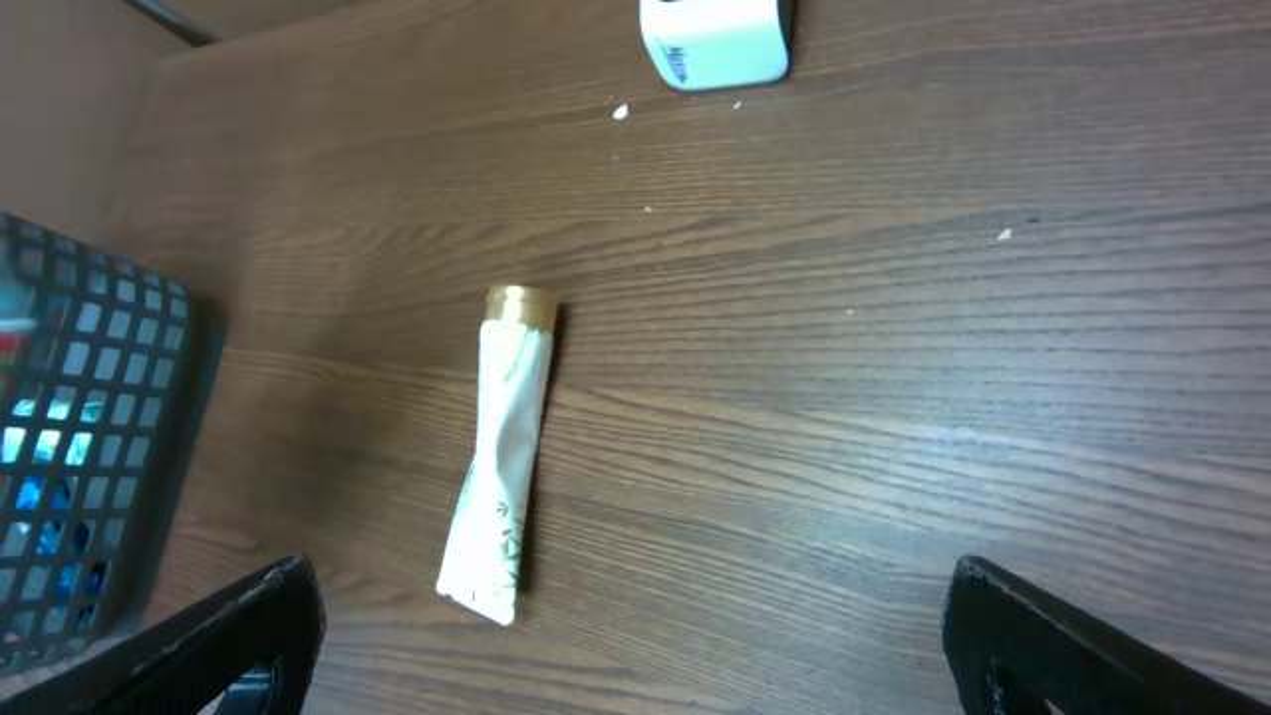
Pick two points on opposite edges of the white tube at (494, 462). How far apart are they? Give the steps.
Actual size ≈ 20.8 cm
Edges: (474, 608), (520, 287)
Size in the image = √((520 - 474)² + (608 - 287)²) = 324 px
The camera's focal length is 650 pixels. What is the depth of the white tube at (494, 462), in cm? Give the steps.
Distance = focal length · actual size / size in the image = 650 · 20.8 / 324 = 41.7 cm
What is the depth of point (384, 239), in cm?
56.4
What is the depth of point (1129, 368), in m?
0.301
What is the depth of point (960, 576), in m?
0.091
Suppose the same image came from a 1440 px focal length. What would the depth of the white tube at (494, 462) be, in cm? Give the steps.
Distance = focal length · actual size / size in the image = 1440 · 20.8 / 324 = 92.4 cm
